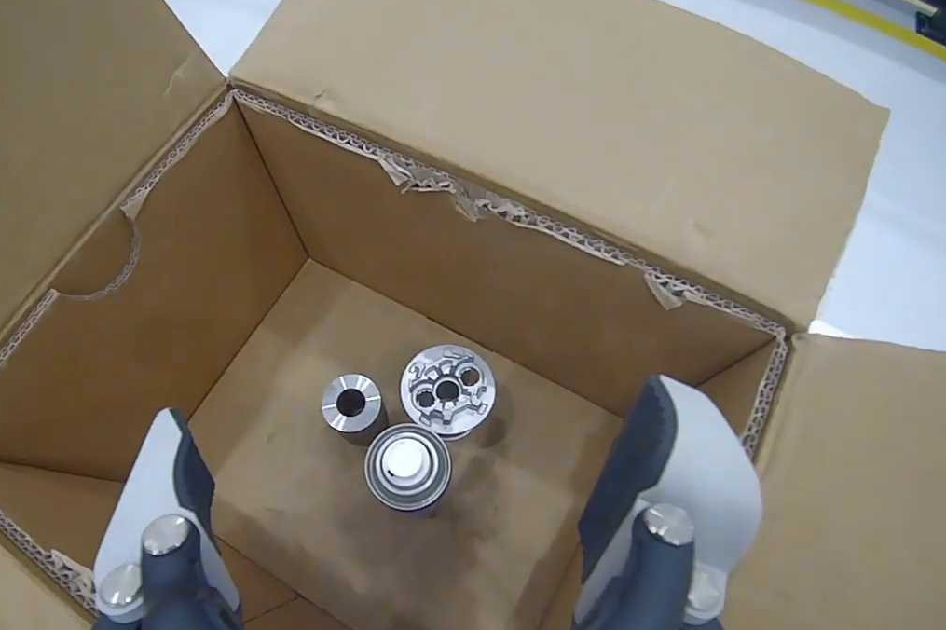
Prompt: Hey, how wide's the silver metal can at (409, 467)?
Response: 0.049 meters.

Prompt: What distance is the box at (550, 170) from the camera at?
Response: 0.201 meters.

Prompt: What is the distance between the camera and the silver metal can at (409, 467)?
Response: 0.256 meters.

